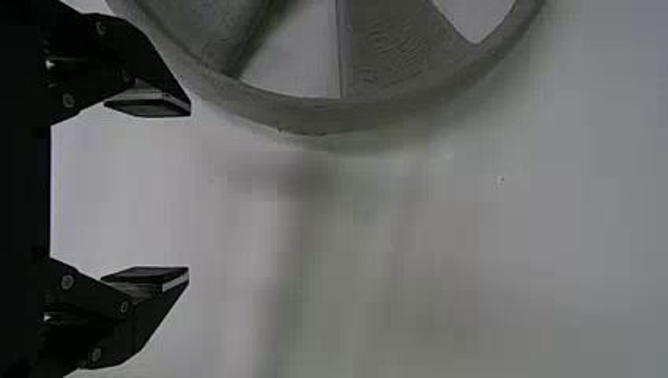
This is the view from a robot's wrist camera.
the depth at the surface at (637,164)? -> 9.1 inches.
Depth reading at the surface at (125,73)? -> 4.2 inches.
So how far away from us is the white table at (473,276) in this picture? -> 8.9 inches.
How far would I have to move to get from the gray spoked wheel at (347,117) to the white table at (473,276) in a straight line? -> 5.3 inches.
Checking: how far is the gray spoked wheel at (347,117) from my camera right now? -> 7.7 inches.
